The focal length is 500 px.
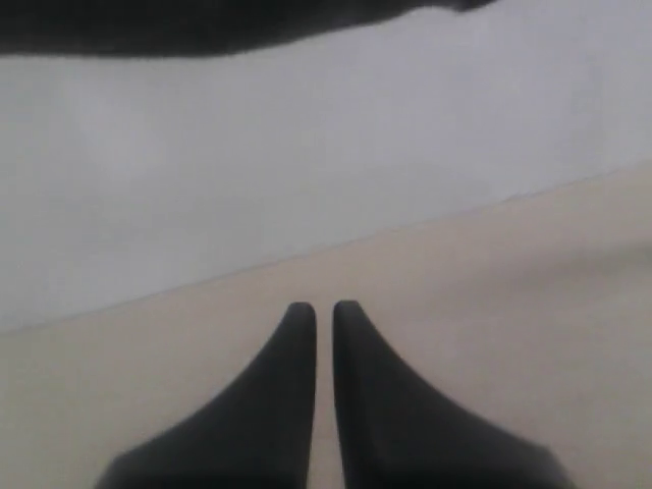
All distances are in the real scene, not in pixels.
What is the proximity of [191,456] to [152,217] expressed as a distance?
640 mm

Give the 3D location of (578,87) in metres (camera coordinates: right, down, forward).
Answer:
(0.345, -0.183, 0.687)

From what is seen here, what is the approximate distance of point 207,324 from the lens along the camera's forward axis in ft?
2.154

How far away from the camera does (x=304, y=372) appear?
8.3 centimetres

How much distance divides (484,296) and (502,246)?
11.7cm

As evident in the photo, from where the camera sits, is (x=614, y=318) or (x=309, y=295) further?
(x=309, y=295)

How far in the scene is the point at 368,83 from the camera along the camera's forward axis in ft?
2.089

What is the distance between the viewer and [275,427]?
0.064 meters

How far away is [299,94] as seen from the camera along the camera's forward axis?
61.9 centimetres

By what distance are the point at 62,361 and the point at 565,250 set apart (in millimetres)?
663

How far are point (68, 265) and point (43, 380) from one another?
0.481 feet

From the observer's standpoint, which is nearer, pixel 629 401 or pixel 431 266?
pixel 629 401

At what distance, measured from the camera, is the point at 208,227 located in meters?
0.677

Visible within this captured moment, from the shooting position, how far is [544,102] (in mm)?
693

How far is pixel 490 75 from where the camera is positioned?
66.3 cm

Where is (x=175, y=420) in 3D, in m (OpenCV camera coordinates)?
(-0.152, 0.203, 0.518)

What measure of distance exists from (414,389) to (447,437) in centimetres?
1.5

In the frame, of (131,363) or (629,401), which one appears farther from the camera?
(131,363)

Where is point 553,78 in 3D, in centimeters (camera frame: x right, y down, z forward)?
(30.7, -19.1, 67.7)

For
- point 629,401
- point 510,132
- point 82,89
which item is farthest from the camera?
point 510,132

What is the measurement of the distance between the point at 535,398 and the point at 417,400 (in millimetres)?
448

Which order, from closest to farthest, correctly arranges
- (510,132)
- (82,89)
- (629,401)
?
(629,401)
(82,89)
(510,132)

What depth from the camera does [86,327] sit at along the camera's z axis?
0.710 metres
